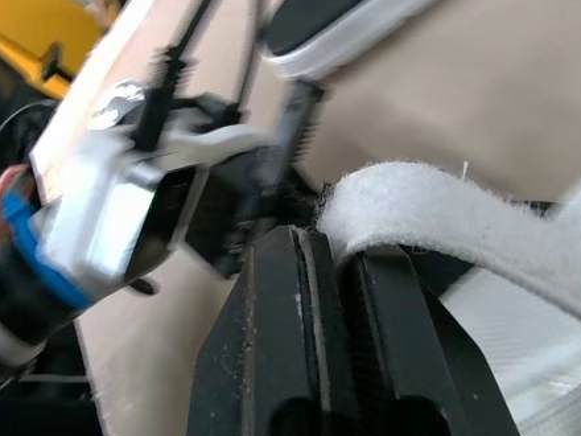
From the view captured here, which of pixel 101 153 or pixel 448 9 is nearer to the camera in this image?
pixel 101 153

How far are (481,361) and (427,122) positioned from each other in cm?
20.4

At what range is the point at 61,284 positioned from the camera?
251 millimetres

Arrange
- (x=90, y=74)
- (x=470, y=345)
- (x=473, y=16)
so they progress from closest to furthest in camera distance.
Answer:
(x=470, y=345) → (x=473, y=16) → (x=90, y=74)

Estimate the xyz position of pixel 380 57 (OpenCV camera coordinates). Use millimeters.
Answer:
(52, -93, 296)

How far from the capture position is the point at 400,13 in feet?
0.919

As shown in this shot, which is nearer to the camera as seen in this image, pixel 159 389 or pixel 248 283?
pixel 248 283

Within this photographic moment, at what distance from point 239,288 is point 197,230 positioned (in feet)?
0.442

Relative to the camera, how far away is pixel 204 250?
203 millimetres

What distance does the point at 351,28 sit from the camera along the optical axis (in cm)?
28.7

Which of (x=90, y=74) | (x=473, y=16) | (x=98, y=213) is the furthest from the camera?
(x=90, y=74)

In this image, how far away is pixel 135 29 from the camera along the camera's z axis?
0.668m

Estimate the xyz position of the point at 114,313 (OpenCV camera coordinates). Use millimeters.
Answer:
(-135, 73, 395)

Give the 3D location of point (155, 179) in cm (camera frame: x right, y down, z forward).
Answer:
(-4.2, -1.2, 16.0)

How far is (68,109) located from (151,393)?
19.82 inches

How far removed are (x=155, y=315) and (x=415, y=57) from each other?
0.235m

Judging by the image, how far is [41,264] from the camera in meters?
0.249

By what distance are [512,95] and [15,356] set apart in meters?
0.270

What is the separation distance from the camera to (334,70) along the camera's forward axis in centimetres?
32.0

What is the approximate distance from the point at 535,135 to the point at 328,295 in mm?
180

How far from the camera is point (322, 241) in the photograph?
0.074 meters

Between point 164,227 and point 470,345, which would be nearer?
point 470,345

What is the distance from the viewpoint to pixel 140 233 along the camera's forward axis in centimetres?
16.3
